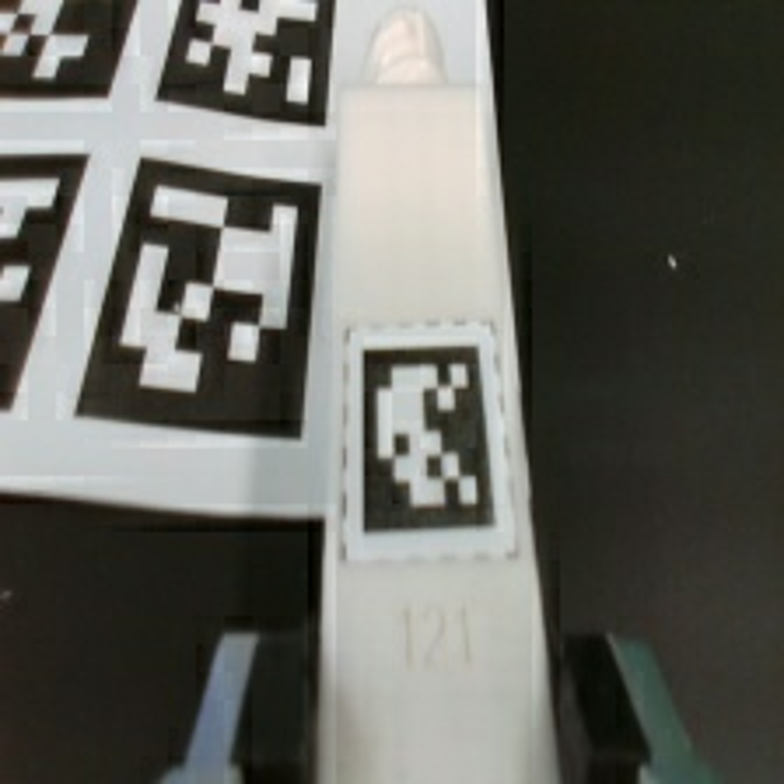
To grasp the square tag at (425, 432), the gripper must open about 0.02 meters.
